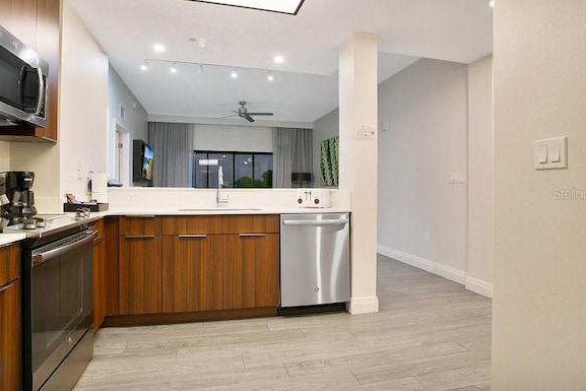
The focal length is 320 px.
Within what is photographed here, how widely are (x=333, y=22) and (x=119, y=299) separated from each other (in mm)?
2884

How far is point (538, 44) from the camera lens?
129cm

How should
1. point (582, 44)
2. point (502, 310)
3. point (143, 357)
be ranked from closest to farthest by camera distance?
point (582, 44)
point (502, 310)
point (143, 357)

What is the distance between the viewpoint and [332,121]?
7.51m

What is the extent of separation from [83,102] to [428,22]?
302 centimetres

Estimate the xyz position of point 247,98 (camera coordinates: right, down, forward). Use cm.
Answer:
(-94, -200, 654)

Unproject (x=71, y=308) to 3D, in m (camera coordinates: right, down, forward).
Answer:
(-1.20, 0.61, 1.72)

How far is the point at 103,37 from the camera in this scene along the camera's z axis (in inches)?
117

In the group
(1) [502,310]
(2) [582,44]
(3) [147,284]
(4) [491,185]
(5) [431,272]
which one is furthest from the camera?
(5) [431,272]

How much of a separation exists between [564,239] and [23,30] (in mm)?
2856

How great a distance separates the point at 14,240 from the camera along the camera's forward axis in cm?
122

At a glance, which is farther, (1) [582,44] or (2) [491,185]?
(2) [491,185]

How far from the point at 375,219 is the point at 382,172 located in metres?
2.67

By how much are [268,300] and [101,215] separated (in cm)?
148

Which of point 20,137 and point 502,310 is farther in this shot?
point 20,137

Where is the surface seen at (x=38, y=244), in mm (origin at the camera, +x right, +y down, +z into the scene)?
(-1098, 210, 1367)

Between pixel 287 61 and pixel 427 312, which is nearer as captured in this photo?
pixel 427 312

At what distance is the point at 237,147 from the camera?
8.76 m

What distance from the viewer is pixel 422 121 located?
4.44 m

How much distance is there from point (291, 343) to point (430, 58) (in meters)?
3.55

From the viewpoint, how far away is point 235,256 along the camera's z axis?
269 centimetres

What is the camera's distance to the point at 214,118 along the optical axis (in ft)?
27.4

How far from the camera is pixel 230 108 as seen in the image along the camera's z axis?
7357 mm
